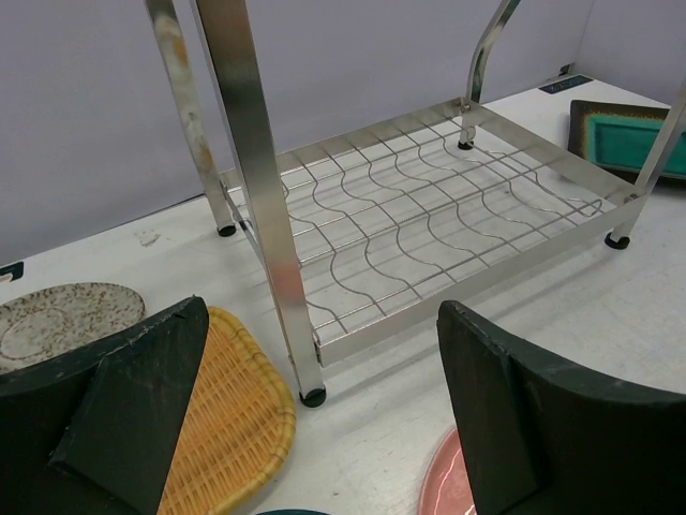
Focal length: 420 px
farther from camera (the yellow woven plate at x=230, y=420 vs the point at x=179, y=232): The point at x=179, y=232.
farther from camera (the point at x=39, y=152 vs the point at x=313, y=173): The point at x=313, y=173.
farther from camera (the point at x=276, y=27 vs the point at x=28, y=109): The point at x=276, y=27.
